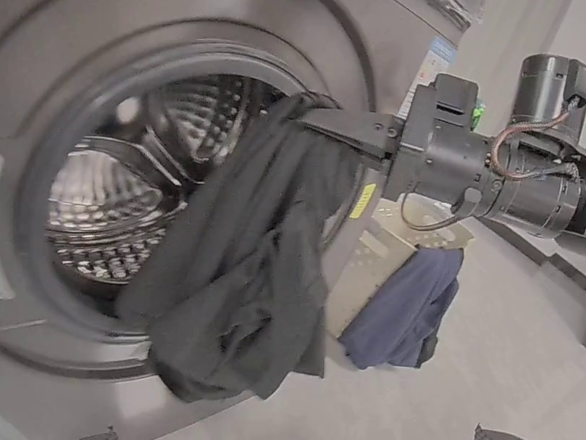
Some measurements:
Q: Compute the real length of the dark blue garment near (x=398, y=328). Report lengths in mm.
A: 351mm
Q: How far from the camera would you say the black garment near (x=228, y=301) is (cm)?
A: 29.4cm
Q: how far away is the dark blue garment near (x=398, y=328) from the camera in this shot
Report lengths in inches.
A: 32.9in
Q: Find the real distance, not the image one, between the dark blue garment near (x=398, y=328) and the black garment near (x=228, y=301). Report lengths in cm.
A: 63.5cm
